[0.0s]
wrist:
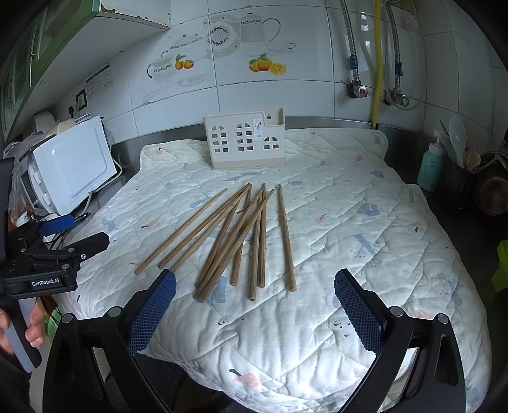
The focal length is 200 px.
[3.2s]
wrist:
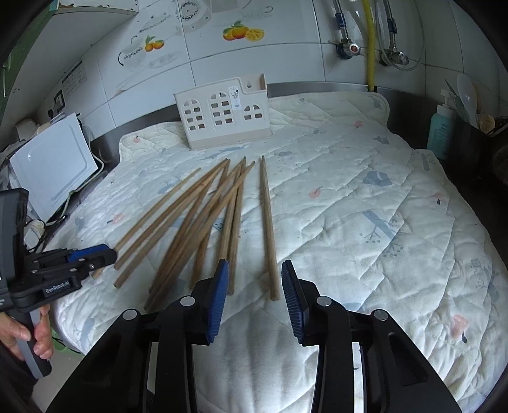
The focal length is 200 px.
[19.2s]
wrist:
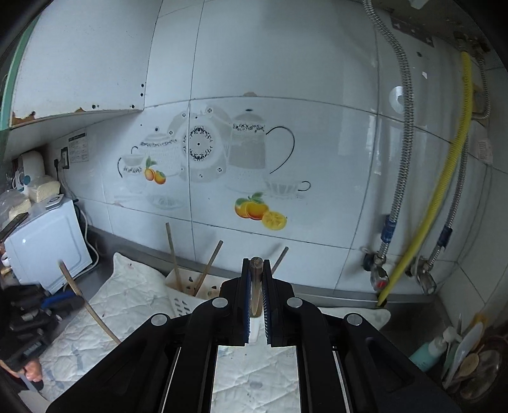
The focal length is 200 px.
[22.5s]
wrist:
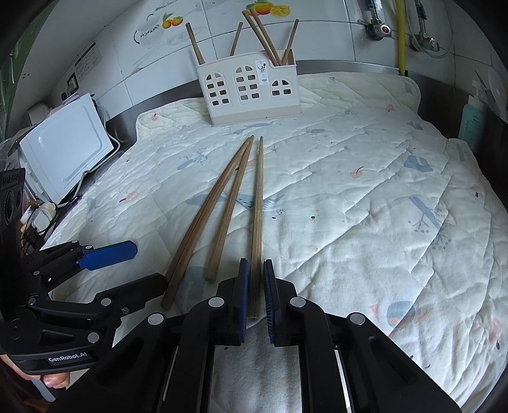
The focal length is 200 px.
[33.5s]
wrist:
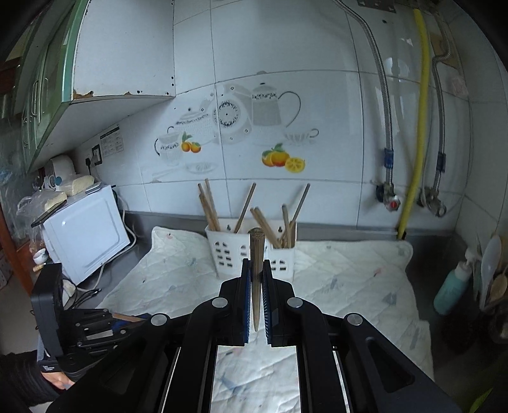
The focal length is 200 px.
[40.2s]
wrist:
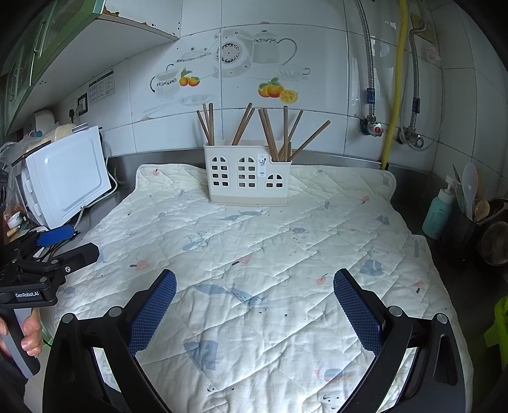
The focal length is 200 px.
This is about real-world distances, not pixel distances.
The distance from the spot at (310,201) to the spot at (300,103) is 25 centimetres.
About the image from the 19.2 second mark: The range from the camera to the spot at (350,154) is 28 centimetres.
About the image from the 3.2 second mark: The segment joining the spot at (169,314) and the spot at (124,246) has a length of 19 centimetres.
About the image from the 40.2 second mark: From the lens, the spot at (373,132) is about 36 centimetres away.
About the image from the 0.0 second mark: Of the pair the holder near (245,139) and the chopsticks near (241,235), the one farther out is the holder.
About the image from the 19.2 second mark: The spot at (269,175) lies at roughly 33 centimetres from the camera.
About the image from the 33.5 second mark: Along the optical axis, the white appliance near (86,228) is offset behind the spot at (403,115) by 18 centimetres.
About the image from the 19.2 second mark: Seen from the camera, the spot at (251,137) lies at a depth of 31 centimetres.
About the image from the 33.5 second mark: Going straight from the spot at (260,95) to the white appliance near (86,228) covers 65 centimetres.
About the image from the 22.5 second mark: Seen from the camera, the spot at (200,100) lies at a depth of 41 centimetres.
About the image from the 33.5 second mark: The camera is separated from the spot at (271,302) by 8 centimetres.
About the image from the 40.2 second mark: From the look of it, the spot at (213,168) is 43 centimetres from the camera.
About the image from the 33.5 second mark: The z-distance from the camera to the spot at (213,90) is 40 centimetres.
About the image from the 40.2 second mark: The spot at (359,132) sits 43 centimetres from the camera.
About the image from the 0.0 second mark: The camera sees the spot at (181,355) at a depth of 15 centimetres.
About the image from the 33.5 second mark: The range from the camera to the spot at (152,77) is 33 centimetres.
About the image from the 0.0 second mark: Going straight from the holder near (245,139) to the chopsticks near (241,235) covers 27 centimetres.
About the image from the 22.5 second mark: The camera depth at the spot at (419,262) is 10 centimetres.
